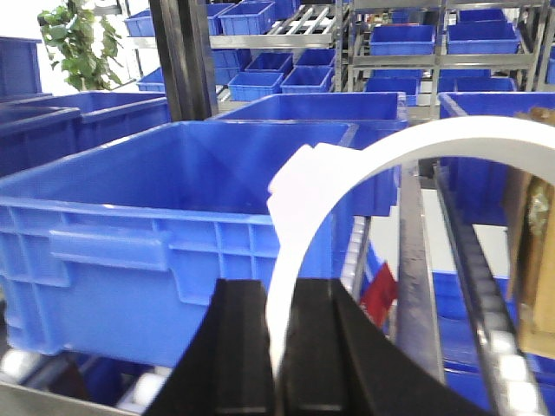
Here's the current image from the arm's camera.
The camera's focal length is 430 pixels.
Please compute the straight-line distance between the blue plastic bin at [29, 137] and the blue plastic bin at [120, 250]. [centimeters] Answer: 48
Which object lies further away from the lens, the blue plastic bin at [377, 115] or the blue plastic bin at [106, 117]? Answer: blue plastic bin at [377, 115]
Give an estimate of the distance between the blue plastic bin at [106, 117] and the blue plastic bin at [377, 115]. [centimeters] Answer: 66
